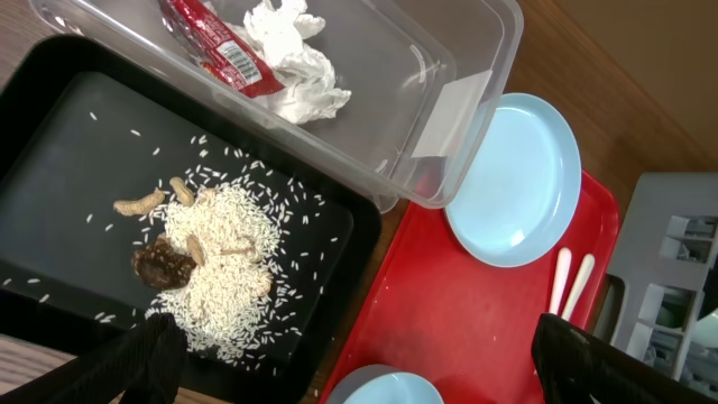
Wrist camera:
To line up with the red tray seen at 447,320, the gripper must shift right.
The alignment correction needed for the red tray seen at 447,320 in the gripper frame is 9.3 centimetres to the right and 21.0 centimetres down.
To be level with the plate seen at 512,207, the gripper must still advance 29.9 centimetres.
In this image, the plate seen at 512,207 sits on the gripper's right.
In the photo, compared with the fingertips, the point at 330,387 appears lower.
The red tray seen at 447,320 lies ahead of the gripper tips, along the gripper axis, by 22.2 centimetres.
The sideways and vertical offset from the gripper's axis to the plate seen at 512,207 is 17.3 centimetres to the right and 11.3 centimetres down.
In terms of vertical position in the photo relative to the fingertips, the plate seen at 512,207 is further up.
